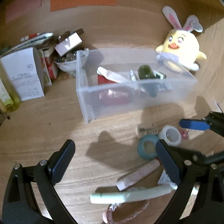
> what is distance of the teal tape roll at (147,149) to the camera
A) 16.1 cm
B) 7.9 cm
A
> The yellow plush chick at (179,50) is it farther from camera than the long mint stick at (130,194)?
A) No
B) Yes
B
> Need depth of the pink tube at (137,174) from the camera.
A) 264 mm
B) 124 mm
B
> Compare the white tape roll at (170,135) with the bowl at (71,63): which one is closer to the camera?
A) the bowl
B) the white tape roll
B
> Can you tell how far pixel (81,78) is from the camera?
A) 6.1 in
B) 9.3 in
A
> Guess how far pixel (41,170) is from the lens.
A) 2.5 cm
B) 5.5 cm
B
